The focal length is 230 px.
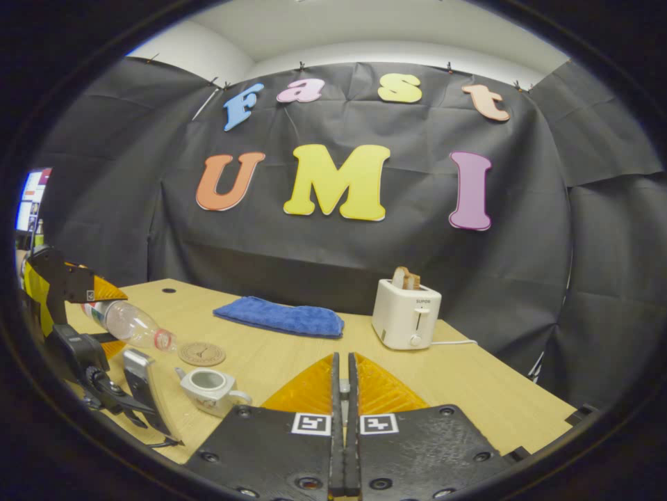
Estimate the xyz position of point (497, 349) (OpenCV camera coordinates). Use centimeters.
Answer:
(57.3, 37.2, 57.0)

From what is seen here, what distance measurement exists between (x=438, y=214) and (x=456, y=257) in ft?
0.526

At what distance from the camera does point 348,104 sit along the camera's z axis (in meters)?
0.760

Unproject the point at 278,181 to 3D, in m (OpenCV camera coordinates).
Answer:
(-0.202, -0.294, 0.797)

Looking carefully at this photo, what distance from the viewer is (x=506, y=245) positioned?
1.908 feet

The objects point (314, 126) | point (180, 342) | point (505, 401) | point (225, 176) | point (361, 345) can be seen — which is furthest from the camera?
point (225, 176)

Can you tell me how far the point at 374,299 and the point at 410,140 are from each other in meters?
0.631

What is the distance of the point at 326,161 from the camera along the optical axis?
0.749m

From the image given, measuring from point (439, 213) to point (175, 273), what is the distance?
3.621ft

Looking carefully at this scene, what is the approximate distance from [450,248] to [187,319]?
0.788 m

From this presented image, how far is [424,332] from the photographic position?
454 mm

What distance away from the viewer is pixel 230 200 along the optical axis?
0.832 metres

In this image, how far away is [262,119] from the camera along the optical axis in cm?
85.5

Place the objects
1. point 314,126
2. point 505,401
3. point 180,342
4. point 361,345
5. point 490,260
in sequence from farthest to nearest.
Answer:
1. point 314,126
2. point 490,260
3. point 361,345
4. point 180,342
5. point 505,401

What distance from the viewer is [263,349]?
1.365 feet

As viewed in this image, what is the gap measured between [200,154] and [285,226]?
2.180 feet

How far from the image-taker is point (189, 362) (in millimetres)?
286

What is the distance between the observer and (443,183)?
0.633m

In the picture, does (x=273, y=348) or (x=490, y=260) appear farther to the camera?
(x=490, y=260)

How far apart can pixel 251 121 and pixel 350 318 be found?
104.5 centimetres

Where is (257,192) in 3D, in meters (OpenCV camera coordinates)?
(-0.286, -0.255, 0.812)

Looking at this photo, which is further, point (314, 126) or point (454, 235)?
point (314, 126)

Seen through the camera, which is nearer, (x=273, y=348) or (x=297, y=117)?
(x=273, y=348)
